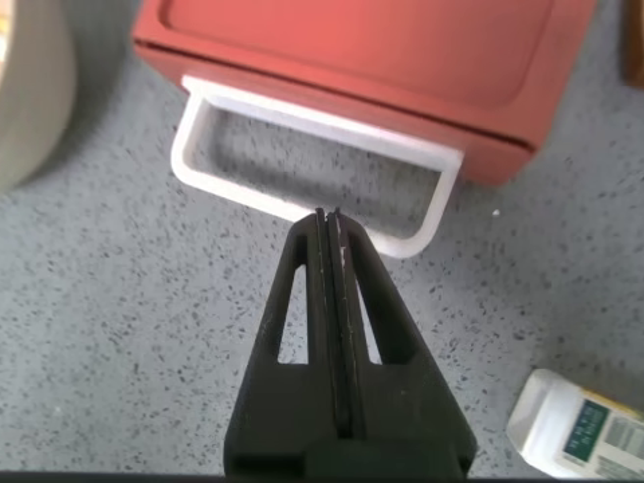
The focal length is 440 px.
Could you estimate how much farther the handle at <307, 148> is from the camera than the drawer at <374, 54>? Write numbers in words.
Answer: eight centimetres
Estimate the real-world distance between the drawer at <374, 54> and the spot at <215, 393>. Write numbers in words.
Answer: twenty-one centimetres
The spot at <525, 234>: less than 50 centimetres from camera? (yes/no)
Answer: yes
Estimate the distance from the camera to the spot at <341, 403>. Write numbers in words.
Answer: seven centimetres
